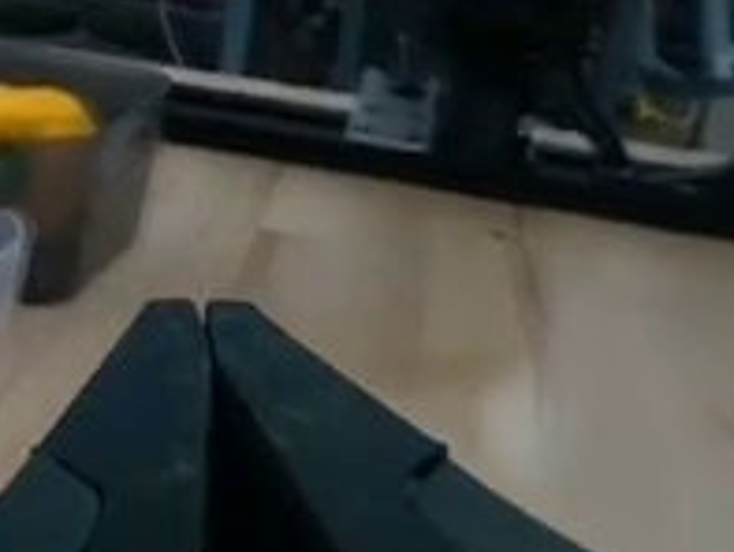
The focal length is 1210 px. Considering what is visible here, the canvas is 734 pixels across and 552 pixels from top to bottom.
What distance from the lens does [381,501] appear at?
0.237 ft

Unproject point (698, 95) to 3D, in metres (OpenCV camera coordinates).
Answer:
(0.774, -0.441, 3.093)

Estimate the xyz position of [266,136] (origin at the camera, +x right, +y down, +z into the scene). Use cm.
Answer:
(-6.5, -8.8, 76.3)

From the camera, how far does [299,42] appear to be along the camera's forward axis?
3.411 metres

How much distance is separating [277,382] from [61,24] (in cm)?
361.1

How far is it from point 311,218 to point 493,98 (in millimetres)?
146

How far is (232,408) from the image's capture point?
3.40 inches

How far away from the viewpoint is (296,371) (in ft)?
0.300

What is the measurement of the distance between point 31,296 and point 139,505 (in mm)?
475

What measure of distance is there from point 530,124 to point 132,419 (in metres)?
0.699

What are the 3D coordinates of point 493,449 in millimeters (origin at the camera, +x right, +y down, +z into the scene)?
(45, 65, 487)

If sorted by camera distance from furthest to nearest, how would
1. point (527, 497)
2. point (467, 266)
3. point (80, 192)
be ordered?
point (467, 266), point (80, 192), point (527, 497)

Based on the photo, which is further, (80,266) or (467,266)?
(467,266)

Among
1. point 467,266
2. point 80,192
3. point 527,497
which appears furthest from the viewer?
point 467,266

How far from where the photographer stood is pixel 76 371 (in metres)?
0.479

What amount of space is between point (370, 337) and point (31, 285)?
0.153 m

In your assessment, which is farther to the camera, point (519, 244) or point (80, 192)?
point (519, 244)

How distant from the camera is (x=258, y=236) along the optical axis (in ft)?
2.103

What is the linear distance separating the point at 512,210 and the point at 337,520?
68.2cm

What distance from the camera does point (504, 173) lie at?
76.0 cm

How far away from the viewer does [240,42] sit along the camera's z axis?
3298 millimetres

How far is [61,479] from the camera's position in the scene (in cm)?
7.1

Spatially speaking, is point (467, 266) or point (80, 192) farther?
point (467, 266)
